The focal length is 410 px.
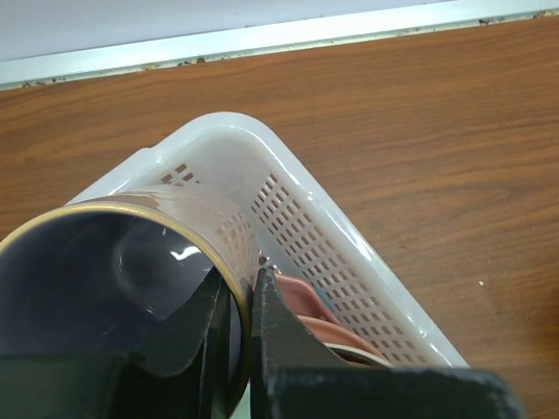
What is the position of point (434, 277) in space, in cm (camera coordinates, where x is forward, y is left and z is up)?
(33.1, -12.5, -5.5)

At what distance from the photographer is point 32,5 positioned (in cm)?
29.3

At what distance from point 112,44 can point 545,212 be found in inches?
15.71

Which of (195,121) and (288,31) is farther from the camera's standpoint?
(288,31)

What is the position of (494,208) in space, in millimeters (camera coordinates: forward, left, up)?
(340, -178, 0)

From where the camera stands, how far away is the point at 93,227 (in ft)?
0.48

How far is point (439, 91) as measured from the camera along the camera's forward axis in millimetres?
350

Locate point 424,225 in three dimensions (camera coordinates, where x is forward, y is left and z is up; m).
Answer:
(0.336, -0.119, -0.013)

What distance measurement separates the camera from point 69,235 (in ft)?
0.44

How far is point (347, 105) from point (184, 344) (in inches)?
11.80

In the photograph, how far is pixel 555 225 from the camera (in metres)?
0.34

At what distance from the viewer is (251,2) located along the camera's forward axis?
33.3 cm

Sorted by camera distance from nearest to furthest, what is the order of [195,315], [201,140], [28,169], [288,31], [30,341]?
1. [195,315]
2. [30,341]
3. [201,140]
4. [28,169]
5. [288,31]

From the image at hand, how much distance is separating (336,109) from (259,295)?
0.26 m

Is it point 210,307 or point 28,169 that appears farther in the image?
point 28,169

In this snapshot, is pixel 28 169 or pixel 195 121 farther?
pixel 28 169

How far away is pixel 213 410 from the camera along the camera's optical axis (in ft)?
0.25

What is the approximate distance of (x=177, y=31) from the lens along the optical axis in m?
0.36

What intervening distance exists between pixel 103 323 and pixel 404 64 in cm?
31.4

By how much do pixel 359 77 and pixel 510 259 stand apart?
19.5cm

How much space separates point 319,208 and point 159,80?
7.93 inches

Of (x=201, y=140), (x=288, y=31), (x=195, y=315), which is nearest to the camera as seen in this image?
(x=195, y=315)

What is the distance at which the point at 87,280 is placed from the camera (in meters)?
0.15
